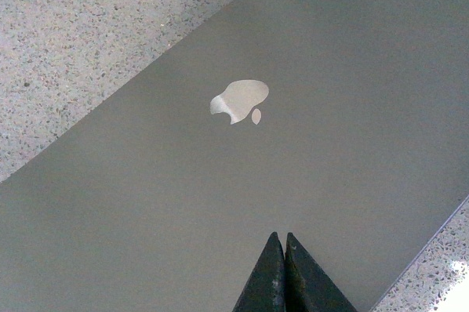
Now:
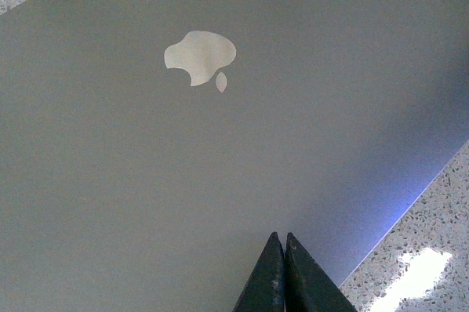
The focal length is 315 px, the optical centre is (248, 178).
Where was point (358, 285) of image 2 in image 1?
[395, 310]
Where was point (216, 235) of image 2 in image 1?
hidden
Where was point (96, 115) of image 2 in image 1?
[175, 179]
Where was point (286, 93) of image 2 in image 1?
[325, 157]
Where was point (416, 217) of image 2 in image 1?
[446, 247]
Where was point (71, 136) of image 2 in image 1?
[159, 196]
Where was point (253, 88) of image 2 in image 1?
[298, 153]
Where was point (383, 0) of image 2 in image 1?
[405, 65]
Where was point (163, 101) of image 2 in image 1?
[227, 166]
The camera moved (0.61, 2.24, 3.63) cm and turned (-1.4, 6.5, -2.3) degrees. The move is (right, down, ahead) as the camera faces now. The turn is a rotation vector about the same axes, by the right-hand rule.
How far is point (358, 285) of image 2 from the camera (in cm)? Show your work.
In image 1: (395, 310)
Lens distortion: small
Corrected for the turn = (395, 310) rotated by (1.4, -6.5, 2.3) degrees = (347, 300)
Parallax in y = 300 - 285 = 15 px
Pixels from centre = 300 - 178 = 122 px
Depth = (focal length * move down - pixels from centre * move ahead) / parallax = (315 * 2.24 - 122 * 3.63) / 15 = (705.6 - 442.86) / 15 = 262.74 / 15 = 17.5 cm
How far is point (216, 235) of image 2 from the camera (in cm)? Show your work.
In image 1: hidden, so can't triangulate
Depth by eye: about 11.3 cm
